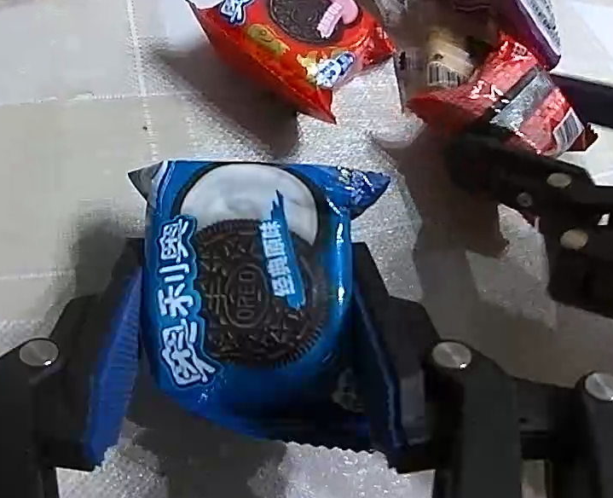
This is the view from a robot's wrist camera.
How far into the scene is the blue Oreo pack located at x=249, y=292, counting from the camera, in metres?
~0.101 meters.
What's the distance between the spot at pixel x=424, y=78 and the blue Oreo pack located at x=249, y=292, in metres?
~0.139 meters.
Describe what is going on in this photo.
A black gripper has its two jaws on either side of a snack packet with a picture of a sandwich cookie on it. More shiny snack packets lie on the pale surface further back, and part of another black mechanical arm or gripper is at the right.
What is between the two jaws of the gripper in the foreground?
An Oreo packet
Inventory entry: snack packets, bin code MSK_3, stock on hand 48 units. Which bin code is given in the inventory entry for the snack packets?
The bin code for the snack packets is MSK_3.
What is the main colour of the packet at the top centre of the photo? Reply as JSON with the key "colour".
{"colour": "red"}
